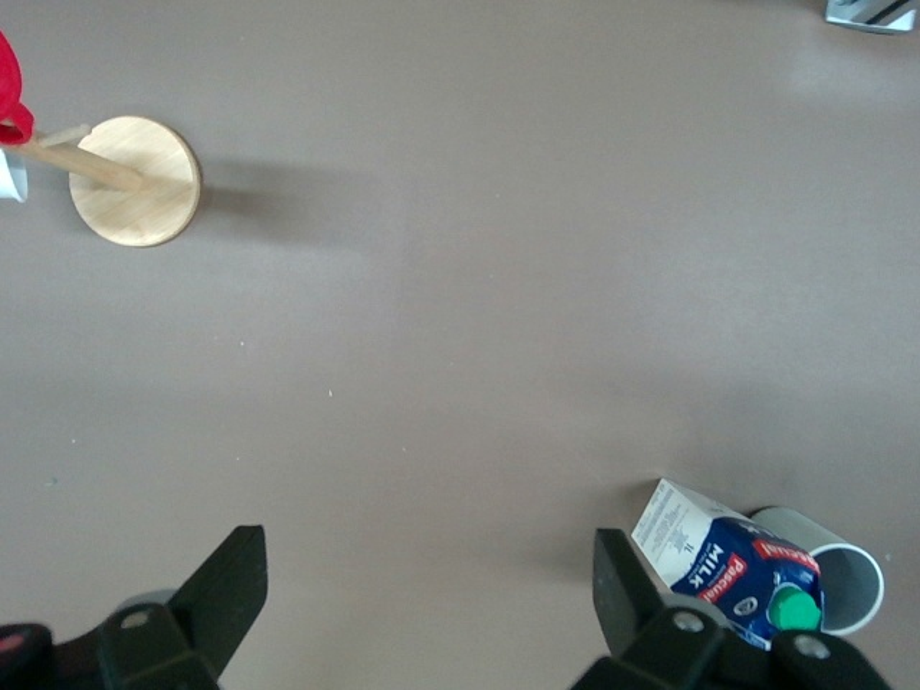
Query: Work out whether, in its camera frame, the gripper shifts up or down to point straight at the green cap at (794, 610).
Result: down
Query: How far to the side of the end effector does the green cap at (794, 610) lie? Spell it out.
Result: right by twenty-four centimetres
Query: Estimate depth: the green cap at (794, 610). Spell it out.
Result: thirty-eight centimetres
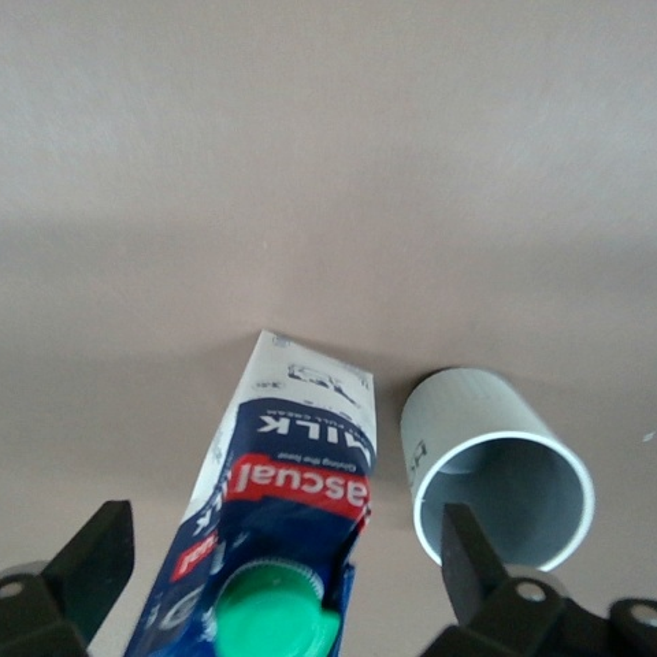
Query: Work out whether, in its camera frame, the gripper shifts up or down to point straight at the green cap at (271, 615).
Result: down
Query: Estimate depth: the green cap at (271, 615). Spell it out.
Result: fourteen centimetres
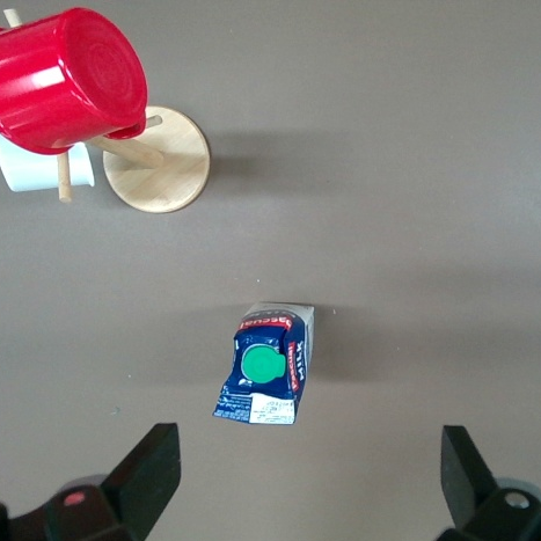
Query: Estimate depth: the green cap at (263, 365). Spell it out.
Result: thirty-eight centimetres
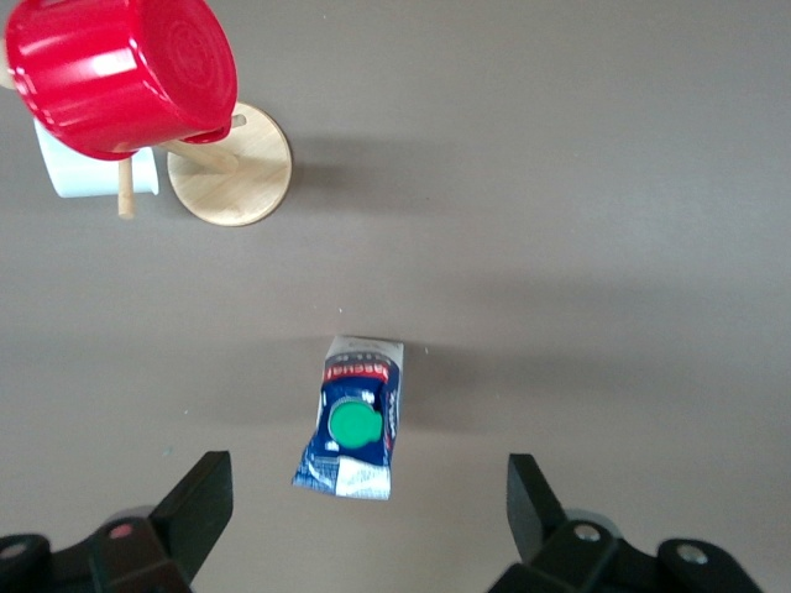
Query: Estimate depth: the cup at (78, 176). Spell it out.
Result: thirty-four centimetres
